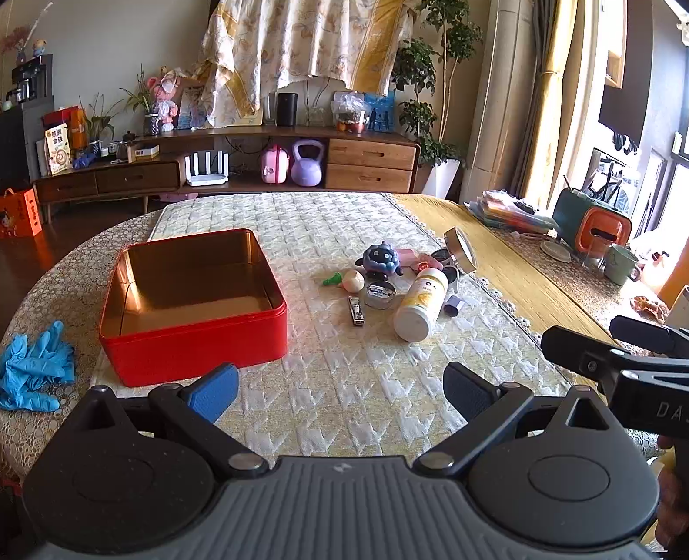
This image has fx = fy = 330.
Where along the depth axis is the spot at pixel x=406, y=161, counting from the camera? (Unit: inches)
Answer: 69.3 inches
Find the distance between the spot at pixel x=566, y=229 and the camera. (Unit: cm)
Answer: 66.7 centimetres
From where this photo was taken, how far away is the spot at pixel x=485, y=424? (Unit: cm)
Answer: 6.8 centimetres
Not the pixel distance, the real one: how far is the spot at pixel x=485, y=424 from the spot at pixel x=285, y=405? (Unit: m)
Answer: 0.231 metres
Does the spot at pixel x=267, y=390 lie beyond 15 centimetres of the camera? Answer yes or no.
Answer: yes
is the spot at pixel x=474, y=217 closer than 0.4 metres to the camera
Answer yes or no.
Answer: no
